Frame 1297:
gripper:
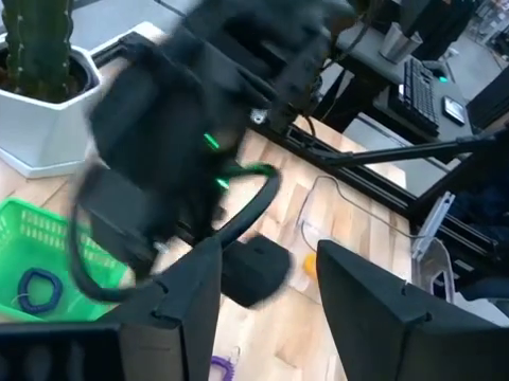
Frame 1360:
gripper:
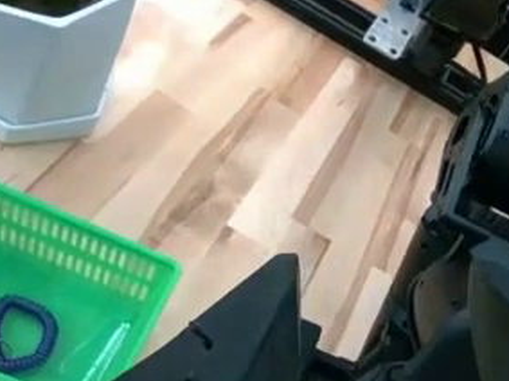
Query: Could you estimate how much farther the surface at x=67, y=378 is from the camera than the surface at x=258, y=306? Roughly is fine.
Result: 32 cm.
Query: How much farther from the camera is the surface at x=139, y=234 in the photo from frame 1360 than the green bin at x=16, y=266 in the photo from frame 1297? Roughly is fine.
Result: 11 cm.
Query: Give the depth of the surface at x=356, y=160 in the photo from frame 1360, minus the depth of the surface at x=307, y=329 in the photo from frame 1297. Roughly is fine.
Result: 11 cm.
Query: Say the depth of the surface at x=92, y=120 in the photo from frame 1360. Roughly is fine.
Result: 52 cm.
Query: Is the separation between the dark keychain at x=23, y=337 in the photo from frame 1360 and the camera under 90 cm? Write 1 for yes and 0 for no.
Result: 1
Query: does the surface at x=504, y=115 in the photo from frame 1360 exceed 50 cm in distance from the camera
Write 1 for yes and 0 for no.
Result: 0
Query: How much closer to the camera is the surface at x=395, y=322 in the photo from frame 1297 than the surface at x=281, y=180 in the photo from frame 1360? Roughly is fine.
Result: 50 cm.
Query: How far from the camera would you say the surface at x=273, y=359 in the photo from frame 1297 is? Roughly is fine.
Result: 44 cm.
